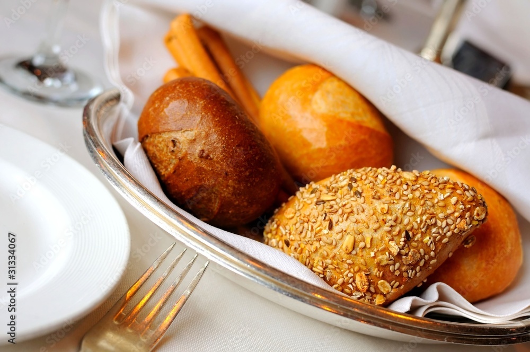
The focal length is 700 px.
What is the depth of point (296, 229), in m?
0.317
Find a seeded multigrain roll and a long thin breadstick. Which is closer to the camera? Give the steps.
Seeded multigrain roll: at (377, 228), depth: about 29.5 cm
Long thin breadstick: at (229, 69), depth: about 40.2 cm
Compare the depths: 29.5 < 40.2
Answer: seeded multigrain roll
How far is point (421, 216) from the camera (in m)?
0.297
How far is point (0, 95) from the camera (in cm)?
37.2
